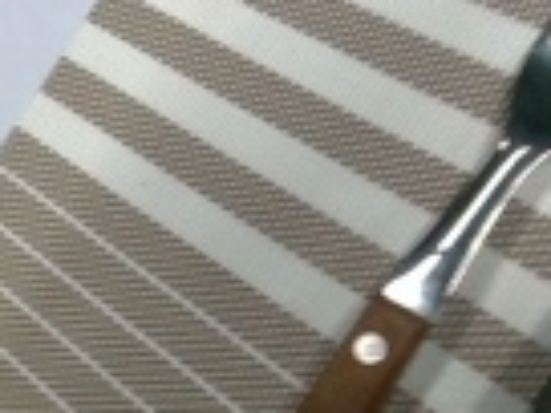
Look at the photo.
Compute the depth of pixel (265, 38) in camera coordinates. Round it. 9 inches or so.
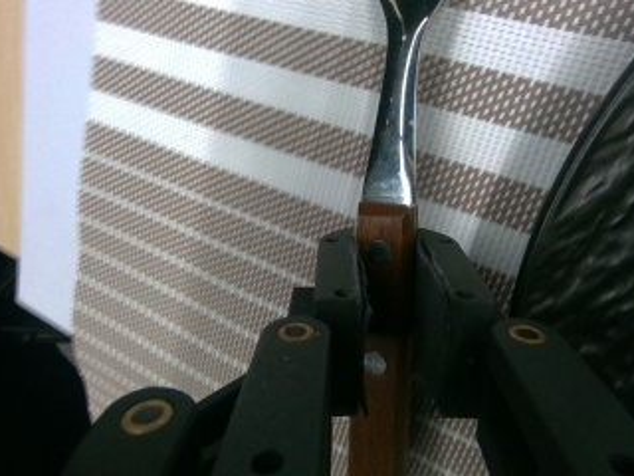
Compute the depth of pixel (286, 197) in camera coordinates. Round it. 5 inches or so.
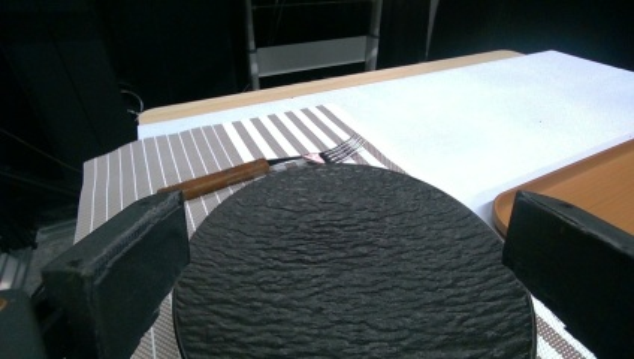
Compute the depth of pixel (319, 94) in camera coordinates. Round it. 19 inches or so.
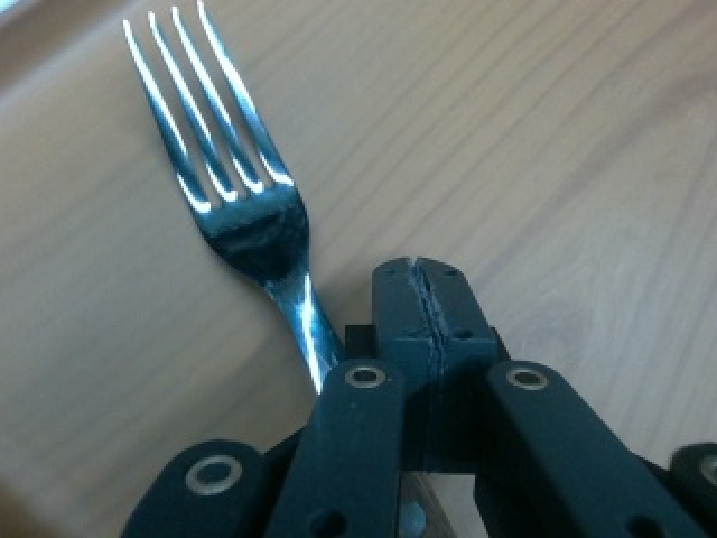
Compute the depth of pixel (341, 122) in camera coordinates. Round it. 5 inches or so.
